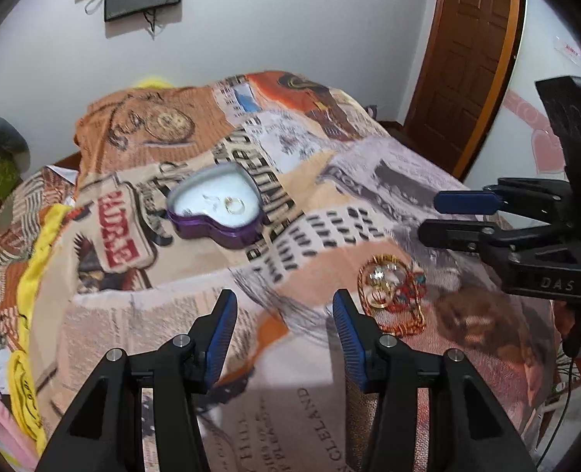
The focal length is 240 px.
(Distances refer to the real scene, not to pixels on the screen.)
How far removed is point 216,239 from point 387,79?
208.1cm

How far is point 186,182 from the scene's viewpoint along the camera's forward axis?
9.49 inches

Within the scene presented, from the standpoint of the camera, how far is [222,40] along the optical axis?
36.69 inches

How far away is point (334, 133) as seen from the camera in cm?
46.5

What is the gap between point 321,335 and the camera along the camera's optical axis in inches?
5.39

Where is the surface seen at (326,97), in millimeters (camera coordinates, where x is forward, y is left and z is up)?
(603, -107, 404)

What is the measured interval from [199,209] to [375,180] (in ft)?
0.717

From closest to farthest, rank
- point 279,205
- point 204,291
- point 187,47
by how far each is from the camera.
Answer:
point 204,291, point 279,205, point 187,47

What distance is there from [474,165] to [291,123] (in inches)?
43.56

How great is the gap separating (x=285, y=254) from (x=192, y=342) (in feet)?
0.408

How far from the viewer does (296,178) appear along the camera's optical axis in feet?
0.943

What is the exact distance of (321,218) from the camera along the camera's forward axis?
0.689 ft

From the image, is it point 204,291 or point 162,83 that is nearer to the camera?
point 204,291

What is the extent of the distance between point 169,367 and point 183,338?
1.5cm

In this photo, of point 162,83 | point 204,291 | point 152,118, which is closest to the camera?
point 204,291

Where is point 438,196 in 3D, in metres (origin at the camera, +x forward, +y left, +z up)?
(0.160, -0.117, 0.031)

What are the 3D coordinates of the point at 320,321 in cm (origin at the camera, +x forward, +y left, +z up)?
(14.5, -1.9, -5.5)

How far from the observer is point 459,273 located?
0.163m

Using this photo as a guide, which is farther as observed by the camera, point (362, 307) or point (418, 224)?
point (418, 224)

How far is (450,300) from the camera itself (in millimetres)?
146

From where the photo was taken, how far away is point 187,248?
0.228 m

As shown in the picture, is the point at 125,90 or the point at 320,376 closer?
the point at 320,376

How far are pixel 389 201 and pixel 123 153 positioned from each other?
48.0 cm
